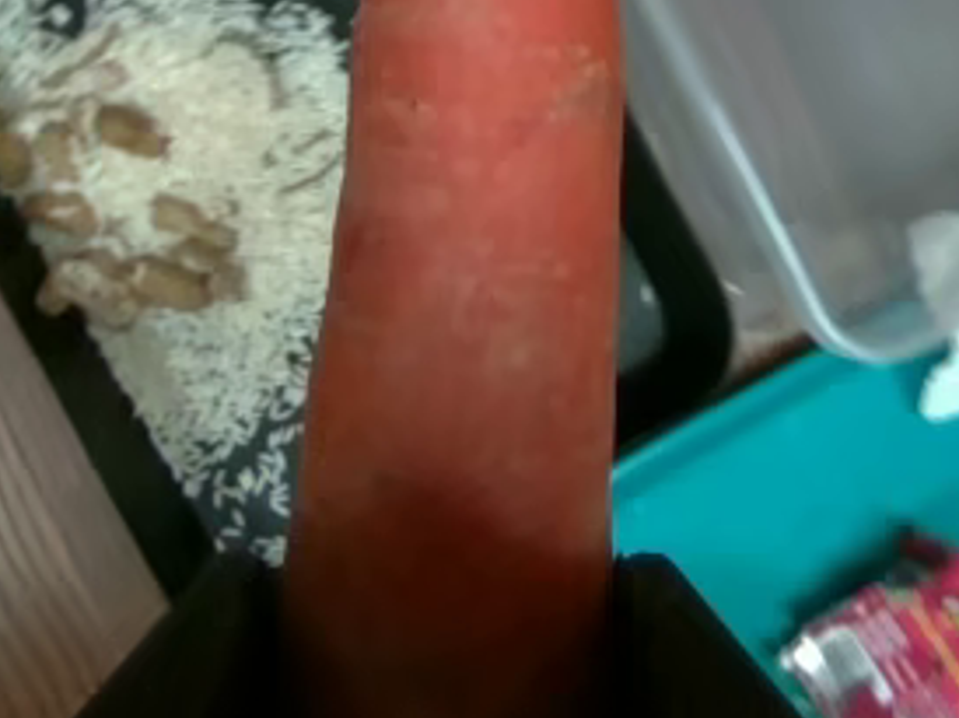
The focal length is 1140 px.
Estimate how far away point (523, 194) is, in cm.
8.9
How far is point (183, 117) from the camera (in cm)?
35.3
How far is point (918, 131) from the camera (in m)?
0.384
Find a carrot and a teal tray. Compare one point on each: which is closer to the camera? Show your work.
Carrot: at (449, 541), depth ~ 8.1 cm
Teal tray: at (775, 495), depth ~ 37.8 cm
Compare the depths: 8.1 < 37.8
Closer to the camera: carrot
